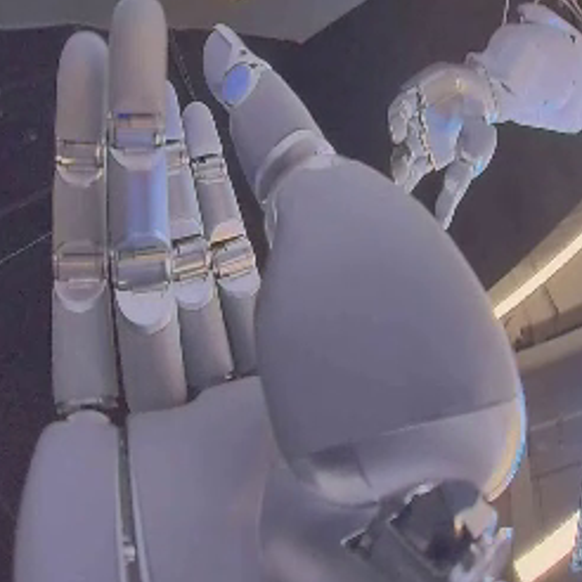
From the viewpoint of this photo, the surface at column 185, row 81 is 744 millimetres away.
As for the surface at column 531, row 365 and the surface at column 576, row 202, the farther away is the surface at column 531, row 365.
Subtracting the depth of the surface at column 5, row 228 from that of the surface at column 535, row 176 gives 588 millimetres.
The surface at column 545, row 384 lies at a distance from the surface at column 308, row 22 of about 3064 millimetres.
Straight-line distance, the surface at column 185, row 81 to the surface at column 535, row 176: 1395 millimetres.
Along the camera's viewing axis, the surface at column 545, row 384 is 2339 millimetres out.
